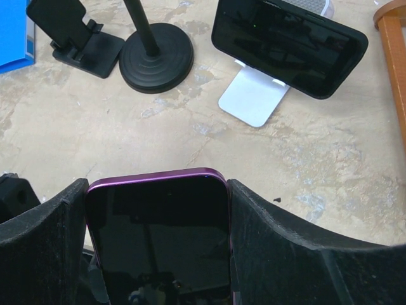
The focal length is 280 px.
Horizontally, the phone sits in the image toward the right.
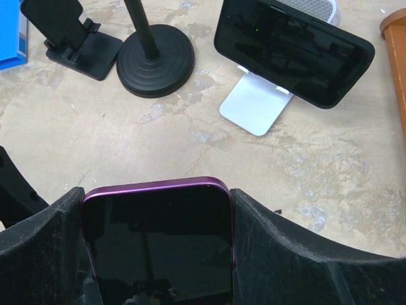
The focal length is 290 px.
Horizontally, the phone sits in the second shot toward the right.
